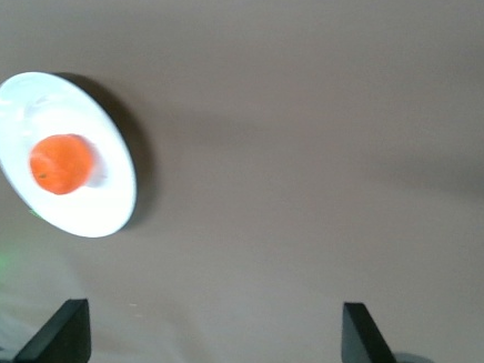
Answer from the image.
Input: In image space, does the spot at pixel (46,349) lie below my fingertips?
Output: Yes.
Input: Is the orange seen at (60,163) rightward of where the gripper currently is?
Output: no
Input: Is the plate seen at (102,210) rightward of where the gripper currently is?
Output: no
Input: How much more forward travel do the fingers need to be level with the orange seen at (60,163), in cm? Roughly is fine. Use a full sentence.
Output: The remaining forward travel before the fingers are even with the orange seen at (60,163) is 34 centimeters.
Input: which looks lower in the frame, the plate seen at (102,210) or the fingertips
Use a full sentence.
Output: The fingertips are lower in the frame.
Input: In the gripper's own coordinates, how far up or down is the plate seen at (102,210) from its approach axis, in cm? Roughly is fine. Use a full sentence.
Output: For the arm to point straight at the plate seen at (102,210), its up/down shift in gripper coordinates is 6 centimeters down.
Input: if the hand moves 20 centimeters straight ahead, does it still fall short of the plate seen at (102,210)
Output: yes
